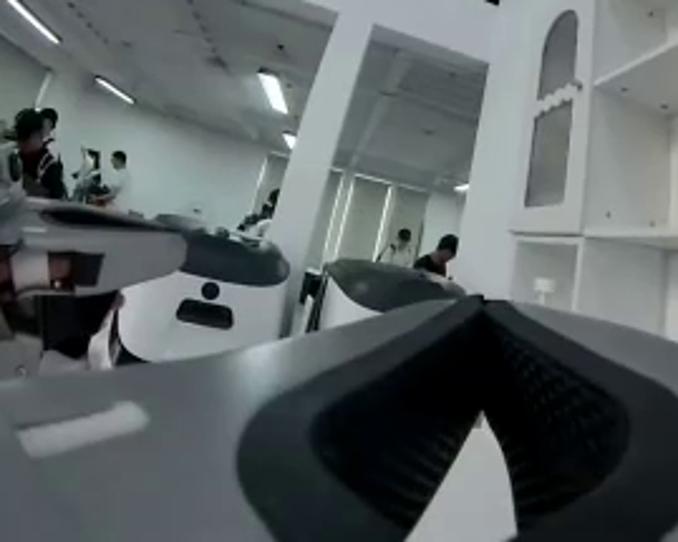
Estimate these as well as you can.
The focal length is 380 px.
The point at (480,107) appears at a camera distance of 2.87 m.
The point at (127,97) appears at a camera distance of 6.00 m.
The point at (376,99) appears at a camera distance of 3.25 m.
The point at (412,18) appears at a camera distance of 1.81 m.
